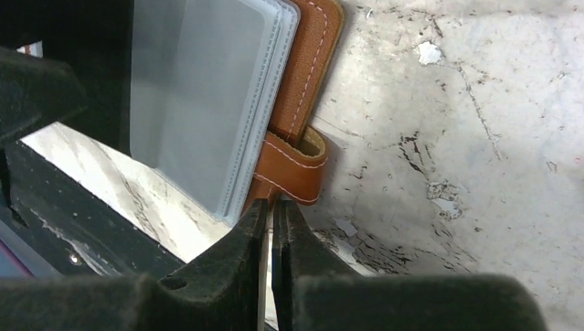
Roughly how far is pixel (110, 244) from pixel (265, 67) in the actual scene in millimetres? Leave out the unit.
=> 204
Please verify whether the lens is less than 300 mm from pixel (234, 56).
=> yes
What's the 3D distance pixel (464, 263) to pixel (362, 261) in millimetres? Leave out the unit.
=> 36
